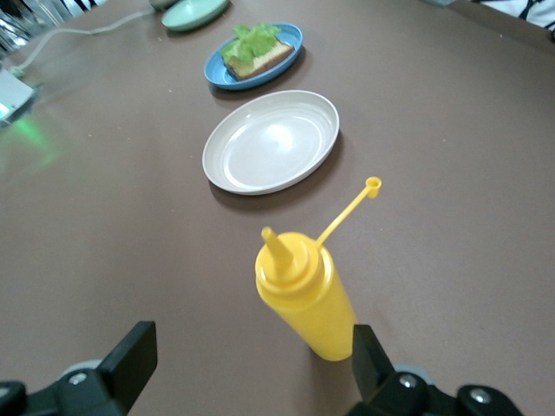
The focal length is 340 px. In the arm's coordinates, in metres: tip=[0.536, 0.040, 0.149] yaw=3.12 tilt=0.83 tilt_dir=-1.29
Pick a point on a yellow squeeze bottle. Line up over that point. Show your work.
Yellow squeeze bottle: pixel (299, 285)
Where the gripper would land: (326, 388)
Error right in the image ~ 0.020 m (as if seen from straight overhead; perspective puts the point's pixel left of the landing spot)
Error up in the image ~ 0.023 m
Image right, in the arm's axes = (cos(yaw), sin(yaw)) = (cos(3.12), sin(3.12)) = (-1.000, 0.022)
Image up, in the arm's axes = (-sin(yaw), cos(yaw)) = (-0.022, -1.000)
Move = error right * image right + error up * image up = 0.020 * (-1.000, 0.022) + 0.023 * (-0.022, -1.000) = (-0.021, -0.023) m
Target = tip + move = (0.536, 0.040) + (-0.021, -0.023) = (0.515, 0.017) m
Length of the move = sqrt((-0.021)**2 + (-0.023)**2) = 0.031 m
Lined up before the move (within 0.02 m)? 0.031 >= 0.02, so no
